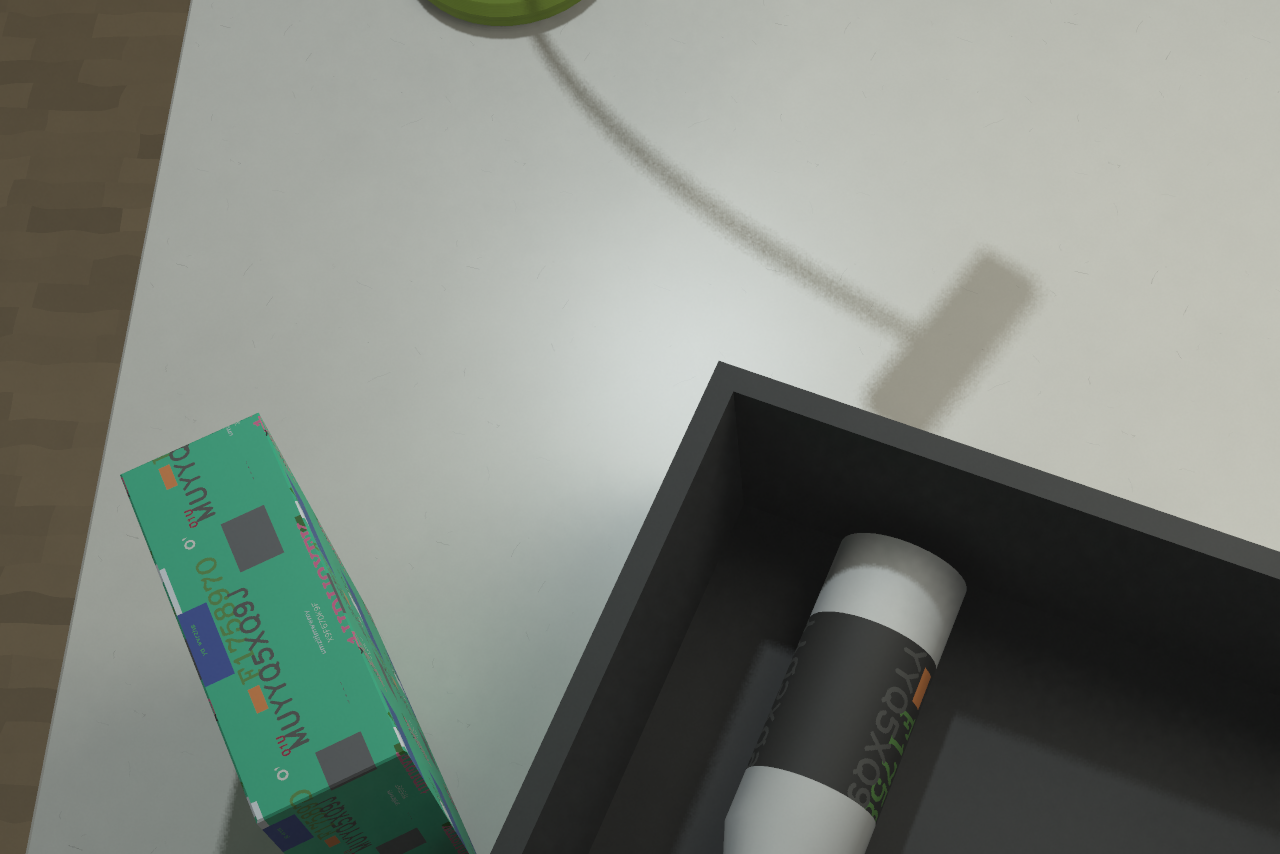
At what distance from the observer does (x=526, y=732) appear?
36.66 inches

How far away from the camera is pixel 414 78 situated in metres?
1.101

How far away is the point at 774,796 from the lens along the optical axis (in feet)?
2.776

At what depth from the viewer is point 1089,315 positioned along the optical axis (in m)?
1.003

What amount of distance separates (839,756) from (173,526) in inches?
11.49

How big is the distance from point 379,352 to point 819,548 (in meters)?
0.246

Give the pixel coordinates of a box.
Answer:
(289, 654)

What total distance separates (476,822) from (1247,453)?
0.400m

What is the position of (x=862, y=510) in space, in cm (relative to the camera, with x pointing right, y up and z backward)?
(10.0, -3.8, -91.8)

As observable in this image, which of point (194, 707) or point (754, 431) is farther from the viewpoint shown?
point (194, 707)

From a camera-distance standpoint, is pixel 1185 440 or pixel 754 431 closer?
pixel 754 431

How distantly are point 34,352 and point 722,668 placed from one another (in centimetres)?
116.9

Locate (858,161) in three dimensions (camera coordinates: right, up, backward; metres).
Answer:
(0.113, 0.137, -1.054)

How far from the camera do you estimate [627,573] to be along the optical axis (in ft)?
2.730

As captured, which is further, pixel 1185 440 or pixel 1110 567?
pixel 1185 440

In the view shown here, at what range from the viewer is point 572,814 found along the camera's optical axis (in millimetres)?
844

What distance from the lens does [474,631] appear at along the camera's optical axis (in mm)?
955

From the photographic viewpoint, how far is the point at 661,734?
36.31 inches
